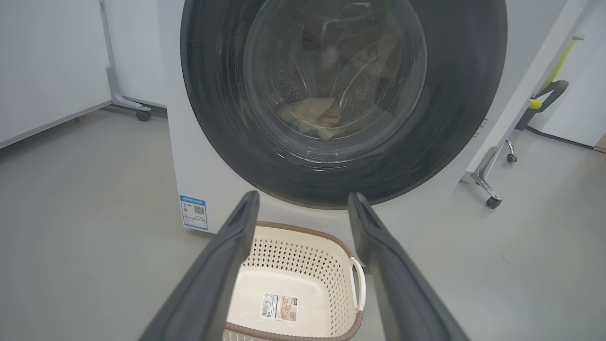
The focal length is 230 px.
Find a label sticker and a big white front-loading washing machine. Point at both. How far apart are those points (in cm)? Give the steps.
Label sticker: pixel (192, 205), depth ~ 56.9 cm
Big white front-loading washing machine: pixel (312, 135), depth ~ 47.7 cm
Offset across the image ~ 33.3 cm
Depth offset = 56.9 - 47.7 = 9.2 cm
Total distance = sqrt(offset across the image**2 + depth offset**2) = sqrt(33.3**2 + 9.2**2) = 34.5 cm
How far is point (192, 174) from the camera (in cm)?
51.7
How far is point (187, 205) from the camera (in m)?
0.571
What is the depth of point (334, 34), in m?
0.370
